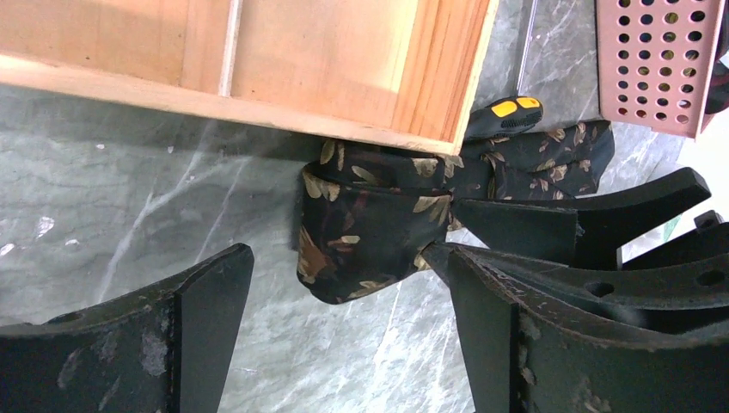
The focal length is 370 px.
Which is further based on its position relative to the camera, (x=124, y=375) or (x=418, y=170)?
(x=418, y=170)

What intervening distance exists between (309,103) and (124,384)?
0.437 ft

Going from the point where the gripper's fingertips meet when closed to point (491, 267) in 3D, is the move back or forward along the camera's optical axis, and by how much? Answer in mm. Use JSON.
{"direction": "back", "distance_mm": 33}

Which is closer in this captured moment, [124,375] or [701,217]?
[124,375]

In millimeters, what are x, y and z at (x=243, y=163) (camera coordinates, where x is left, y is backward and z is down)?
(54, -167, -21)

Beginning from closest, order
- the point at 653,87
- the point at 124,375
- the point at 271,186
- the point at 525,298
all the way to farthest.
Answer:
the point at 124,375
the point at 525,298
the point at 271,186
the point at 653,87

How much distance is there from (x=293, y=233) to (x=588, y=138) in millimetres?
316

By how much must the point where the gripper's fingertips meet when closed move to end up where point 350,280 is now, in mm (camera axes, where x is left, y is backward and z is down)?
(0, -23, 16)

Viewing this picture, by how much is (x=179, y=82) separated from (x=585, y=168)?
368 mm

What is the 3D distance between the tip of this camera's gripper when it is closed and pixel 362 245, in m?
0.02

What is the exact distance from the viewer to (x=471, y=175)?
0.24 m

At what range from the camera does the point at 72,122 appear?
125mm

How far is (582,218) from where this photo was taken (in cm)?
19.7

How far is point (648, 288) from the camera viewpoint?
0.442 ft

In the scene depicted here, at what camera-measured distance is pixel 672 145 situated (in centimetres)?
56.6

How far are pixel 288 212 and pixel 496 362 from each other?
4.89 inches

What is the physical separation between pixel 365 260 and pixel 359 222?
0.063ft

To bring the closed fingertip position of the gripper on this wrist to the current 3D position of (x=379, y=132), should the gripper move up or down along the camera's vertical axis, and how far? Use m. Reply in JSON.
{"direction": "up", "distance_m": 0.047}

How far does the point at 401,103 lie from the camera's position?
7.91 inches

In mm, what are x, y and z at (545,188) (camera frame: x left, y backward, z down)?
(-151, -307, -17)

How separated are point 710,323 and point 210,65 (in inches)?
7.84

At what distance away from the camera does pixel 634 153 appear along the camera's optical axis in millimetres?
475

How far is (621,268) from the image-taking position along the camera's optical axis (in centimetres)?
20.0

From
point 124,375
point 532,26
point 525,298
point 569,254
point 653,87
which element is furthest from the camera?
point 653,87

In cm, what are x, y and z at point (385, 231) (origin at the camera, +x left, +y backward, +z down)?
(-1.0, -16.9, 1.0)

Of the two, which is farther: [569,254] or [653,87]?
[653,87]

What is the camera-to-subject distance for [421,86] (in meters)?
0.19
